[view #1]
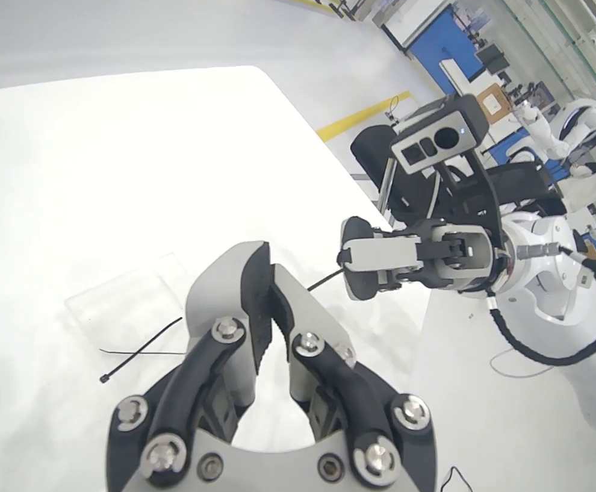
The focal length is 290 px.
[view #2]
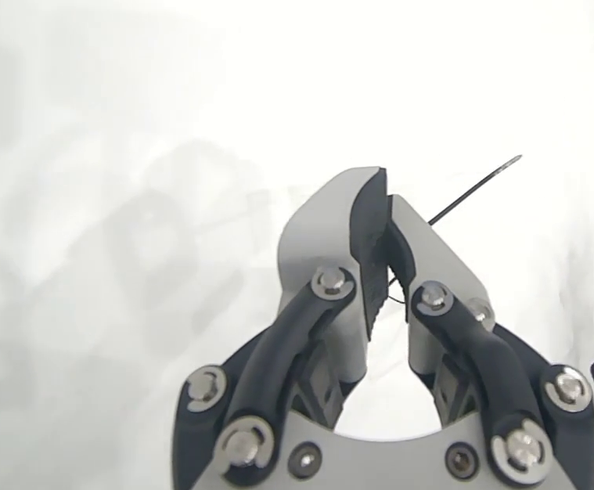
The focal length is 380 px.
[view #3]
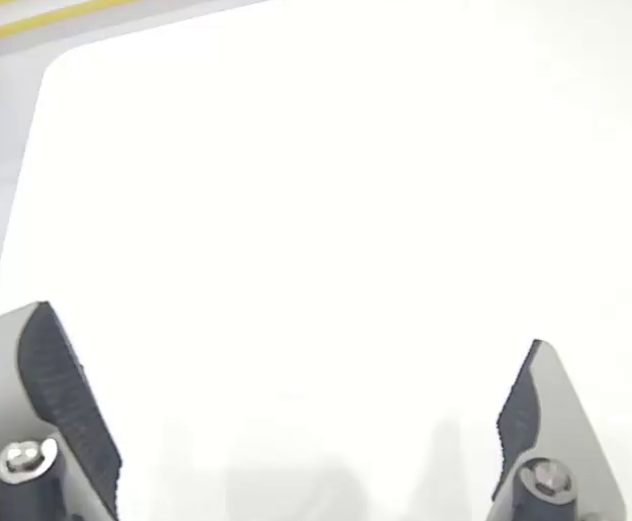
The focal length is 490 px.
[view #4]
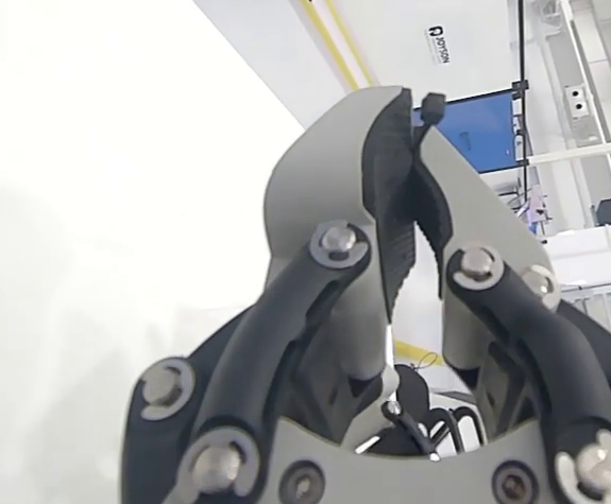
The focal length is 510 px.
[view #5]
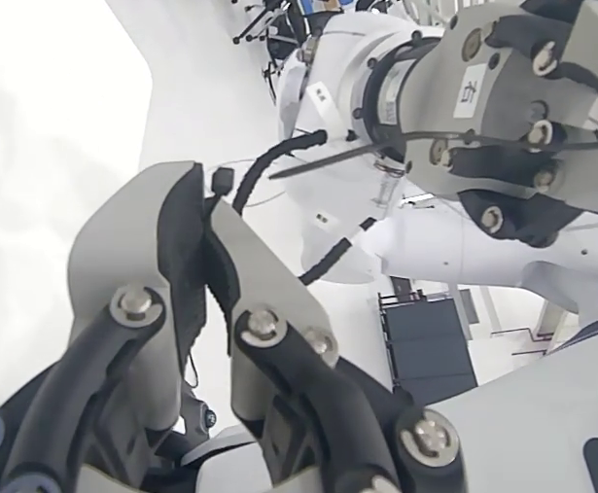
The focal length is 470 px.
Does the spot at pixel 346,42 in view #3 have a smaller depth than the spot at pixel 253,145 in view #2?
No.
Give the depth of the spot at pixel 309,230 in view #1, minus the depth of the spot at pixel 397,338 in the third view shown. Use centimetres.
25.7 cm.
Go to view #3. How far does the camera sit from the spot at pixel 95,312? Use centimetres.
23.0 cm.
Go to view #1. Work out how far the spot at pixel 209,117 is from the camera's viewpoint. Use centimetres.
43.3 cm.
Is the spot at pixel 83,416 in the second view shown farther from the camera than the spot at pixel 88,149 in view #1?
No.
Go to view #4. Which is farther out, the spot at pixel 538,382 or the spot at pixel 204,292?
The spot at pixel 204,292.
